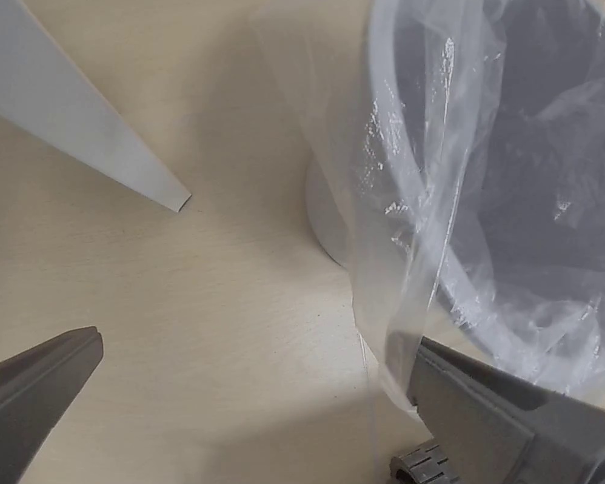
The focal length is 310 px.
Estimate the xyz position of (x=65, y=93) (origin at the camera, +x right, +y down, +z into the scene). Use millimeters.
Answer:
(-72, -44, 71)

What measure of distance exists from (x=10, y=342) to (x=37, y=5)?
0.462m

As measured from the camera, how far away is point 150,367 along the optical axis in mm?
304

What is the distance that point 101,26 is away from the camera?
0.285m

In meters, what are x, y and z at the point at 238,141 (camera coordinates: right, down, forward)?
(-0.068, -0.109, 0.325)

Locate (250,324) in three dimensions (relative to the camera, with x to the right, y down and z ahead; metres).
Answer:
(-0.052, 0.087, 0.328)

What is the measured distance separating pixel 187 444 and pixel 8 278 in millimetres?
279

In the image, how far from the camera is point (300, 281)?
1.112 ft

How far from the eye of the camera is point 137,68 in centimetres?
29.9

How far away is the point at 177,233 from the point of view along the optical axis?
1.027 ft

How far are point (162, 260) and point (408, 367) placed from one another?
279 mm

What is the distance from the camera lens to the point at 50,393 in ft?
0.201

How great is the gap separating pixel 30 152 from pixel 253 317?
1.071 feet

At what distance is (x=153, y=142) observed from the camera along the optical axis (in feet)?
1.007

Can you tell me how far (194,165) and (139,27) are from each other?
202mm

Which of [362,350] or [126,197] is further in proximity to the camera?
[362,350]

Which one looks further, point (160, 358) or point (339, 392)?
point (339, 392)

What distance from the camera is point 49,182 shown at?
28.0cm

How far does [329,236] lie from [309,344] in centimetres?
11.6

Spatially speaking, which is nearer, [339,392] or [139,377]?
[139,377]

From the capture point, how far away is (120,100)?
0.296 m
